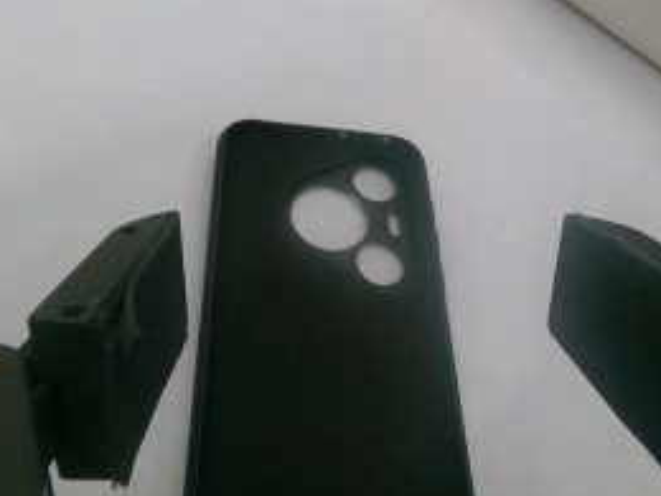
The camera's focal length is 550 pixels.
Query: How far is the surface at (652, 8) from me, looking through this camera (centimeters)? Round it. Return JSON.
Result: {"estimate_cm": 28}
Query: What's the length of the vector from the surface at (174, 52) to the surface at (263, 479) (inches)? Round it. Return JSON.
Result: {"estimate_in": 7}
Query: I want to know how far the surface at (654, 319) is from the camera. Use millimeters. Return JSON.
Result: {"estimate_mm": 82}
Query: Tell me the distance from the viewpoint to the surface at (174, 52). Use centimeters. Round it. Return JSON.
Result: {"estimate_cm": 23}
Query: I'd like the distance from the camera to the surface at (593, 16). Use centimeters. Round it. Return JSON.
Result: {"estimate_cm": 31}
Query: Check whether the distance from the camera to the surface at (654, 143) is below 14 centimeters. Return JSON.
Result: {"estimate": false}
